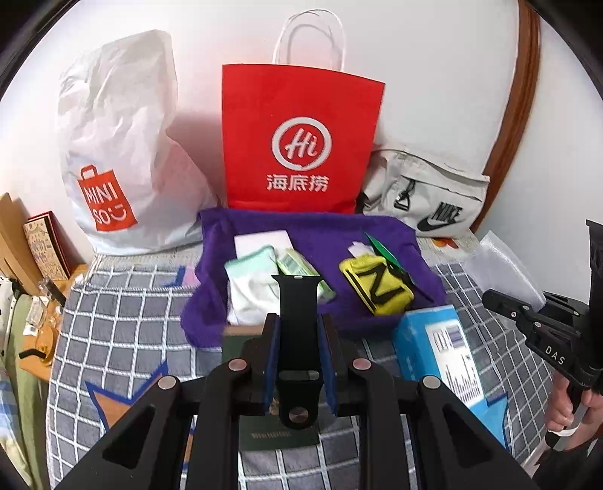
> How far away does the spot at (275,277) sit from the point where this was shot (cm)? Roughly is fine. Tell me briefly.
The estimated depth of the spot at (275,277) from the camera is 14 cm.
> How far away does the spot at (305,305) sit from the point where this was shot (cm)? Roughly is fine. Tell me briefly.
The estimated depth of the spot at (305,305) from the camera is 13 cm.
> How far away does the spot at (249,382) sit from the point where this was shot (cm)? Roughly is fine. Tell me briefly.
The estimated depth of the spot at (249,382) from the camera is 7 cm.
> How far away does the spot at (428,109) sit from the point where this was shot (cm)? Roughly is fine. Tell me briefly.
The estimated depth of the spot at (428,109) from the camera is 37 cm.
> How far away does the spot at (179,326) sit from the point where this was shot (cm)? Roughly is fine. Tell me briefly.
The estimated depth of the spot at (179,326) from the camera is 26 cm.
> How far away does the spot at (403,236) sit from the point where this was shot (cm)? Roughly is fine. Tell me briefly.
The estimated depth of the spot at (403,236) from the camera is 38 cm.
